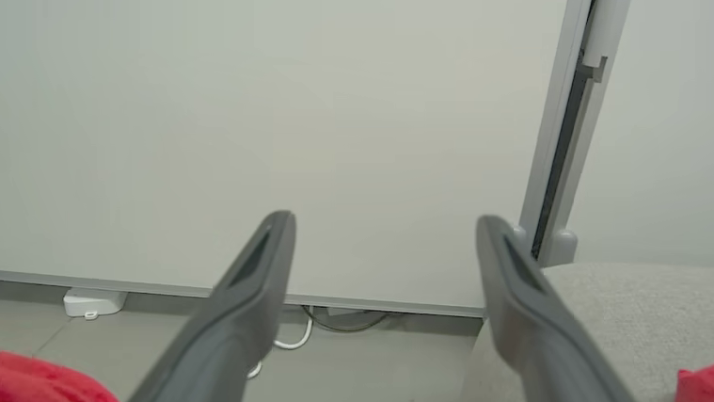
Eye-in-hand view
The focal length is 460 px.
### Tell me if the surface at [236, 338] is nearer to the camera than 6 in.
Yes.

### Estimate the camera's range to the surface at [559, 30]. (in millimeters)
I'd estimate 566 mm.

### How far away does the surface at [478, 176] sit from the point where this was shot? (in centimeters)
I'd say 66.1 cm.

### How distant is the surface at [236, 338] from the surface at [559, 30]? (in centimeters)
Looks like 61.1 cm.

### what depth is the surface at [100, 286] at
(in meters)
0.808 m, roughly.

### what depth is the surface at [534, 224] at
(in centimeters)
The depth is 68.8 cm.

